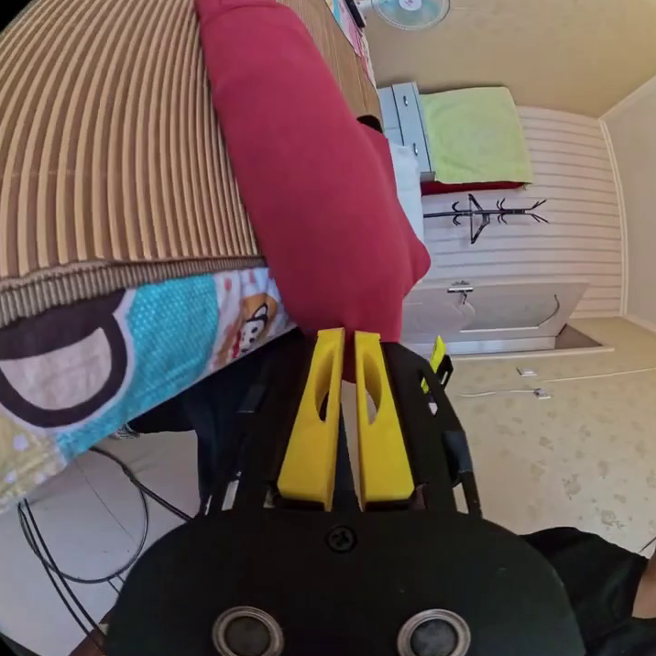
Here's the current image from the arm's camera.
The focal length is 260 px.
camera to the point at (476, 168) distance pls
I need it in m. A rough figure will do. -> approximately 1.88 m
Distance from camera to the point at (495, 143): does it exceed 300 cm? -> nope
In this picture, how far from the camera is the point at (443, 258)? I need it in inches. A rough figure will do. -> approximately 98 in
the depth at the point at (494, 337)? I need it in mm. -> approximately 2497 mm
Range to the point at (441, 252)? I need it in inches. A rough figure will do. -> approximately 97 in
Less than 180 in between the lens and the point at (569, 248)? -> yep
